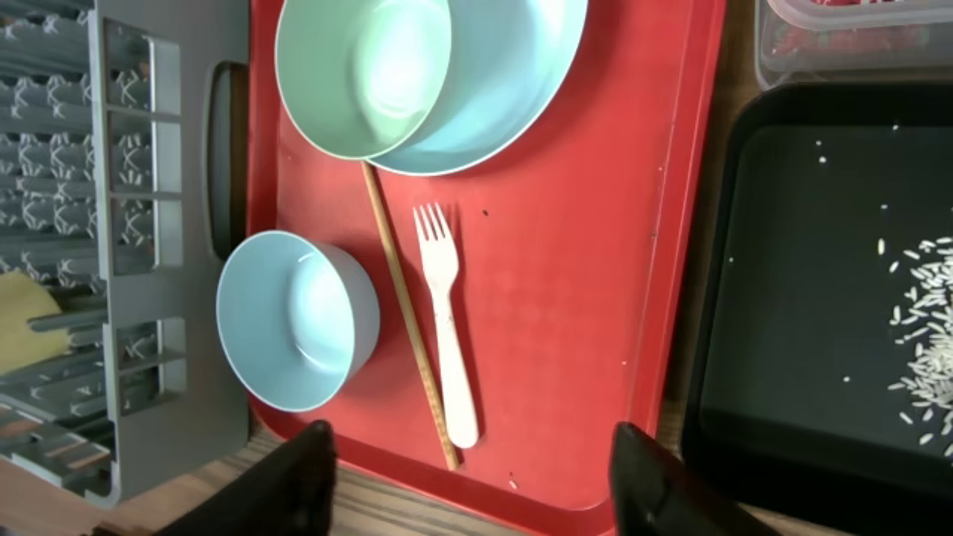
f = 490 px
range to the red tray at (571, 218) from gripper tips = 0.199 m
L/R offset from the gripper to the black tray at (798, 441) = Right by 0.165 m
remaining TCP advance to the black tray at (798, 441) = 0.113 m
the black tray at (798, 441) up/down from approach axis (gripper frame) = Down by 0.109 m
